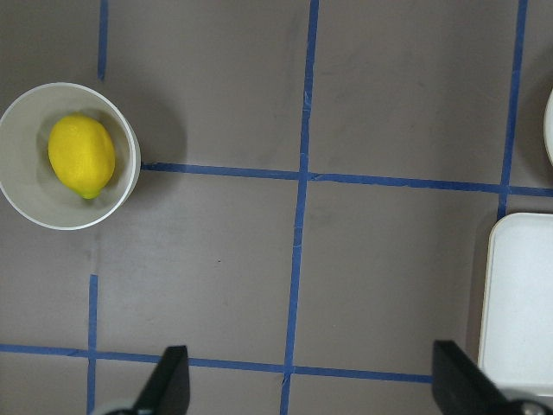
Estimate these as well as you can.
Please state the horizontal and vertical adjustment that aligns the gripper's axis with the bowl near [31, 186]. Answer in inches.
11.2 left, then 1.9 up
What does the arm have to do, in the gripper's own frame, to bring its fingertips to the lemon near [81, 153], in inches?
8.7 left, then 3.3 up, then 10.8 forward
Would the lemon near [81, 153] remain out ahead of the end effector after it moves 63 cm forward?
No
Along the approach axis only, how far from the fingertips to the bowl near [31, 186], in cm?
28.9
